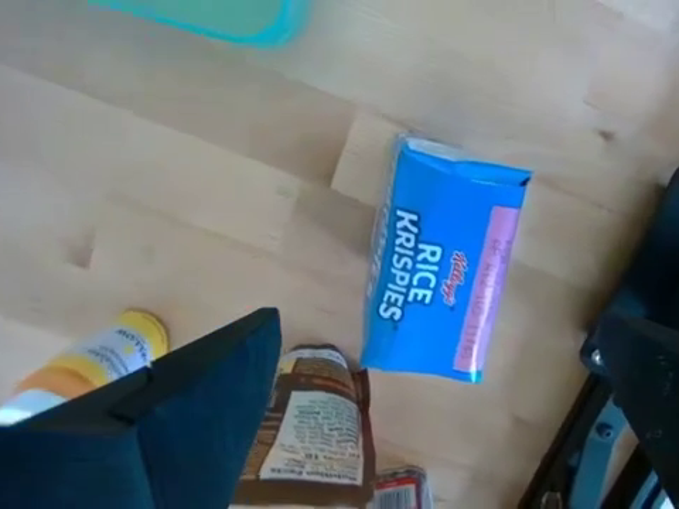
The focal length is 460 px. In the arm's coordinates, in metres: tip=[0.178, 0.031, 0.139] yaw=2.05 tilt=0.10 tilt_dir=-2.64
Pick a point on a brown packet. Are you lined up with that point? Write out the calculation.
Brown packet: at (311, 460)
Going straight down, the gripper lands at: (438, 287)
Offset right in the image ≈ -0.049 m
Offset up in the image ≈ -0.087 m
Image right, in the arm's axes = (cos(yaw), sin(yaw)) = (cos(2.05), sin(2.05)) = (-0.461, 0.887)
Image up, in the arm's axes = (-sin(yaw), cos(yaw)) = (-0.887, -0.461)
Move = offset right × image right + offset up × image up = -0.049 × (-0.461, 0.887) + (-0.087) × (-0.887, -0.461) = (0.100, -0.003) m
New position = tip + move = (0.178, 0.031) + (0.100, -0.003) = (0.278, 0.028) m
Length of the move = √(0.100² + (-0.003)²) = 0.100 m
Lined up (within 0.02 m)? 0.100 ≥ 0.02, so no
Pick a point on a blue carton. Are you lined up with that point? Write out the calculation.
Blue carton: at (447, 218)
Going straight down, the gripper lands at: (438, 287)
Offset right in the image ≈ 0.002 m
Offset up in the image ≈ 0.021 m
Image right, in the arm's axes = (cos(yaw), sin(yaw)) = (cos(2.05), sin(2.05)) = (-0.461, 0.887)
Image up, in the arm's axes = (-sin(yaw), cos(yaw)) = (-0.887, -0.461)
Move = offset right × image right + offset up × image up = 0.002 × (-0.461, 0.887) + 0.021 × (-0.887, -0.461) = (-0.020, -0.008) m
New position = tip + move = (0.178, 0.031) + (-0.020, -0.008) = (0.158, 0.023) m
Length of the move = √((-0.020)² + (-0.008)²) = 0.022 m
Lined up (within 0.02 m)? 0.022 ≥ 0.02, so no
